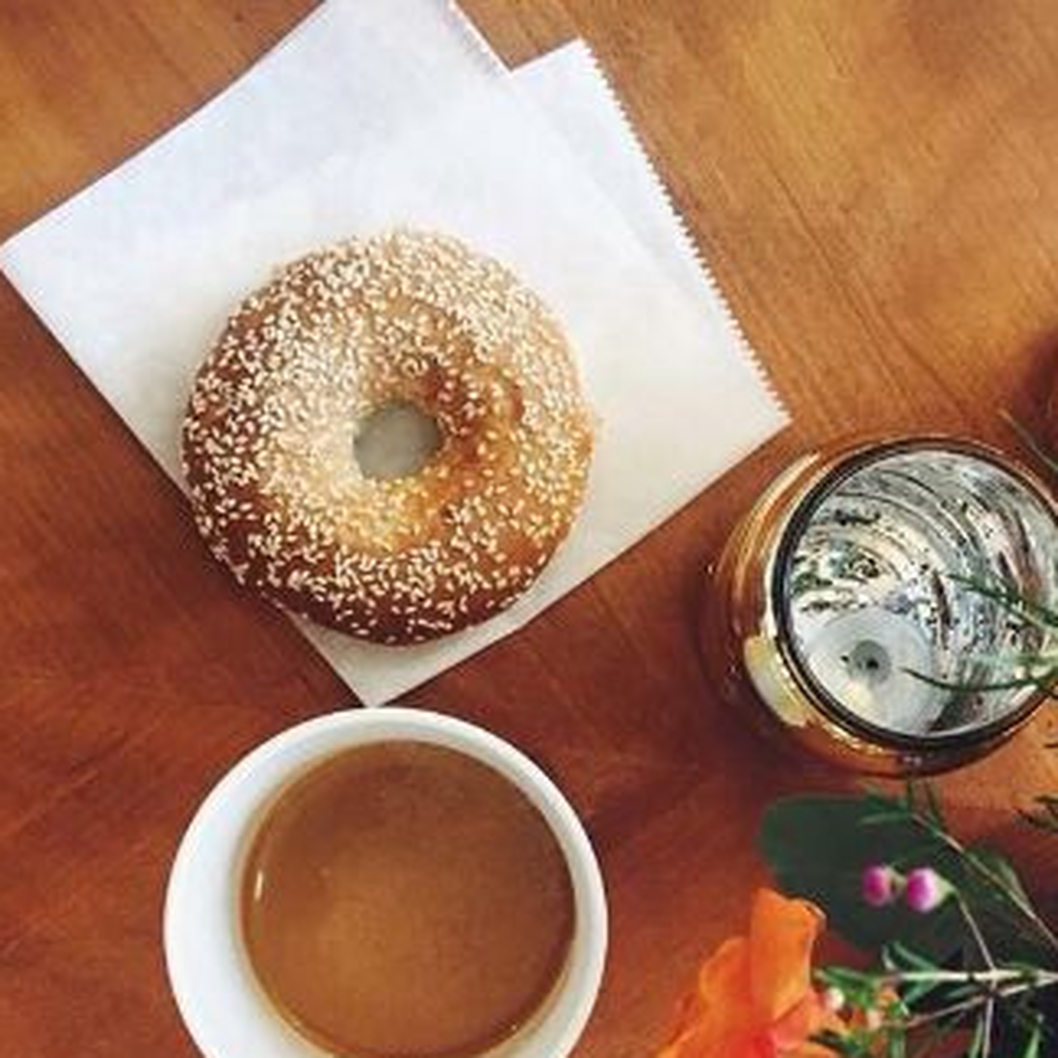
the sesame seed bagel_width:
9.1 centimeters
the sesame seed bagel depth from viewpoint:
74.2 centimeters
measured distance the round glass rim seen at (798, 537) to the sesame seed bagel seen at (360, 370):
11.2 centimeters
